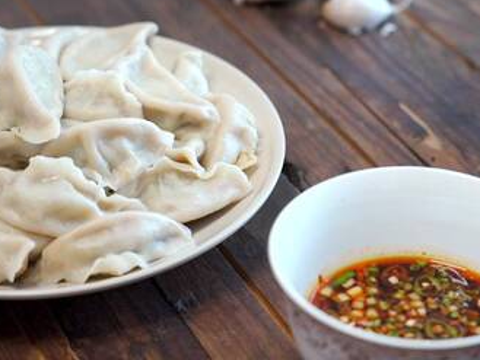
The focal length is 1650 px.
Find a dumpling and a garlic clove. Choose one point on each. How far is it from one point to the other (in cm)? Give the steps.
Dumpling: pixel (45, 197), depth ≈ 62.2 cm
Garlic clove: pixel (358, 10), depth ≈ 82.3 cm
Difference in the image plane ≈ 15.5 cm
Depth difference = 82.3 - 62.2 = 20.1 cm
Total distance = √(difference in the image plane² + depth difference²) = √(15.5² + 20.1²) = 25.4 cm
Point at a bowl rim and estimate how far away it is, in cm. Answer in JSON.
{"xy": [407, 341], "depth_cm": 54.0}
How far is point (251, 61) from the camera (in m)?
0.804
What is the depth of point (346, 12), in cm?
82.5
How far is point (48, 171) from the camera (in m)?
0.631
